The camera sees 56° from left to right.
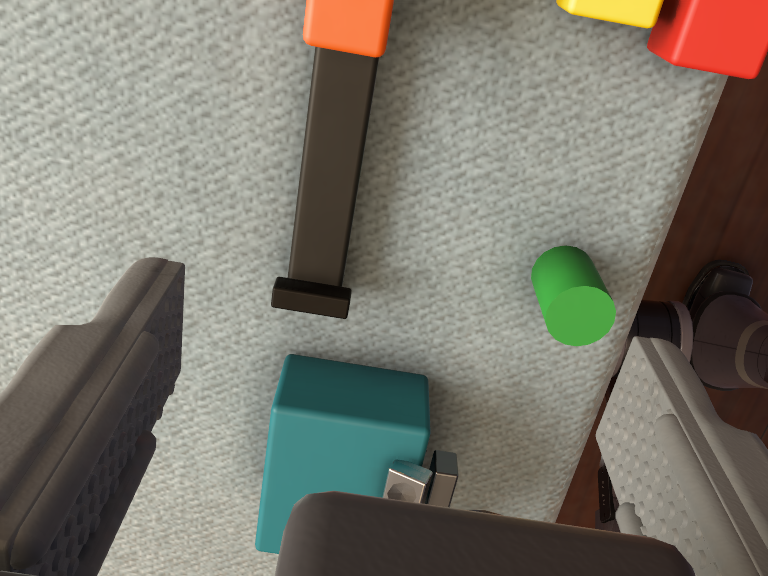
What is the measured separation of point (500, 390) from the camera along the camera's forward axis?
0.554 meters

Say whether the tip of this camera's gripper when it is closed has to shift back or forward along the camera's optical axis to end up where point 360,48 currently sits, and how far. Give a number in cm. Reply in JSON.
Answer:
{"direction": "forward", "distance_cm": 21.6}

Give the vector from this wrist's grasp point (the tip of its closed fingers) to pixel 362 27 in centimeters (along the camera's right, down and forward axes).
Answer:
(-1.5, -14.8, 21.1)

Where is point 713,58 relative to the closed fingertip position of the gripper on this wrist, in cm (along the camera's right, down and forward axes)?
(17.4, -13.8, 23.0)

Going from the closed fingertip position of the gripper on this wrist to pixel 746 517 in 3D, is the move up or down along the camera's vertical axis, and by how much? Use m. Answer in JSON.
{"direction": "down", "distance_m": 0.020}

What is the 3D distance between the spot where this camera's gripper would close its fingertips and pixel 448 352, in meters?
0.386

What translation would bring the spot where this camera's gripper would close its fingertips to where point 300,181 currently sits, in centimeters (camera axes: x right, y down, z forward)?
(-5.7, -8.2, 30.1)

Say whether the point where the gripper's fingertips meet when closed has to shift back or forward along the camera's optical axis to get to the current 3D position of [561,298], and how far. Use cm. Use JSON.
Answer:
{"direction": "forward", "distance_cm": 29.0}

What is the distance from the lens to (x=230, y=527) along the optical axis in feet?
2.071

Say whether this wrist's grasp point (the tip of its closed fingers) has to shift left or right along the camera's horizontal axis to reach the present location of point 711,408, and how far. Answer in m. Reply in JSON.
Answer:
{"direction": "right", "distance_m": 0.057}

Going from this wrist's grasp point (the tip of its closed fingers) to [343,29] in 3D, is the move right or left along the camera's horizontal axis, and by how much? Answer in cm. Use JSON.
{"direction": "left", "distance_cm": 2.5}

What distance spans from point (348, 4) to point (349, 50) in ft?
0.074

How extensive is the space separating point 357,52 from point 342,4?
2.5cm

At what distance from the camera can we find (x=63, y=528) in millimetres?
100

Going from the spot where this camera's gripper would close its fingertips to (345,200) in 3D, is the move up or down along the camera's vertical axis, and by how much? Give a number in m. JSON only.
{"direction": "up", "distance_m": 0.070}

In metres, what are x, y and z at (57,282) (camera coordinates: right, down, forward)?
(-0.236, -0.004, 0.522)

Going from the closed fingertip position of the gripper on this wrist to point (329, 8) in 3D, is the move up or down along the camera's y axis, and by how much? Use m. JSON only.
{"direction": "up", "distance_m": 0.156}

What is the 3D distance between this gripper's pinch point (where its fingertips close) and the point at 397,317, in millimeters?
369

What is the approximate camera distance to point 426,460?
589 mm

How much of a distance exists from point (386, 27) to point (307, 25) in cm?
4.1
